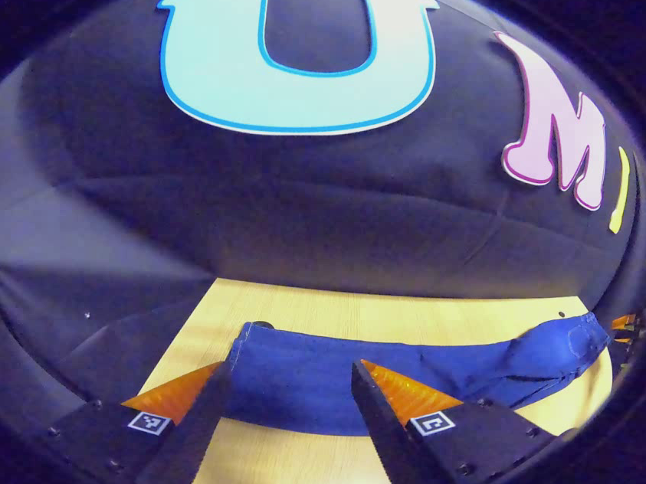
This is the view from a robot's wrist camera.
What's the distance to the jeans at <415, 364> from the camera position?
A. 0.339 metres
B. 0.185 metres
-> A
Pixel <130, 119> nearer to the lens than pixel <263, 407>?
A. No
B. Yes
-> B
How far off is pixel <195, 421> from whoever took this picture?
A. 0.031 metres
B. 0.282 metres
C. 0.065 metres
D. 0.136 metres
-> C
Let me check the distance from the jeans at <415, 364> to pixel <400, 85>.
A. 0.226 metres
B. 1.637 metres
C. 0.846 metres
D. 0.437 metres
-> D
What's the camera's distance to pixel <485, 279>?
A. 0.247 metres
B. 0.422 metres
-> B
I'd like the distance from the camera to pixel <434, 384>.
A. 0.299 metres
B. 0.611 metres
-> A
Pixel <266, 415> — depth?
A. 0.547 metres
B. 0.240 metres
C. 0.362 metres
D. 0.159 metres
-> B
